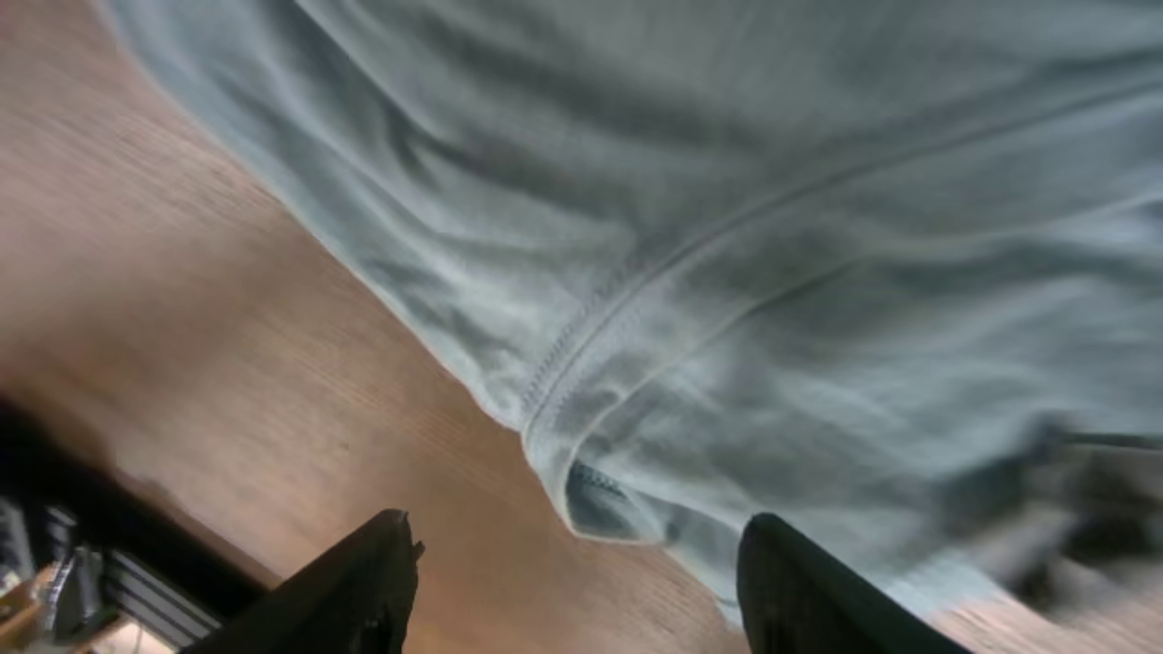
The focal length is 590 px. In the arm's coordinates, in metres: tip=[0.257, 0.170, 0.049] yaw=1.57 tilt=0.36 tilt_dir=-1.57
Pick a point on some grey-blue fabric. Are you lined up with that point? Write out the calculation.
Grey-blue fabric: at (753, 227)
Spot straight below the gripper: (661, 371)
Offset right in the picture ≈ 0.017 m
Offset up in the picture ≈ 0.037 m
Picture right, in the arm's axes = (cos(yaw), sin(yaw)) = (cos(1.57), sin(1.57)) = (0.001, 1.000)
Picture up, in the arm's axes = (-sin(yaw), cos(yaw)) = (-1.000, 0.001)
Move = offset right × picture right + offset up × picture up = 0.017 × (0.001, 1.000) + 0.037 × (-1.000, 0.001) = (-0.037, 0.017) m
New position = tip + move = (0.257, 0.170) + (-0.037, 0.017) = (0.220, 0.187) m
Distance to move = √((-0.037)² + 0.017²) = 0.041 m
Lined up (within 0.02 m)? 0.041 ≥ 0.02, so no
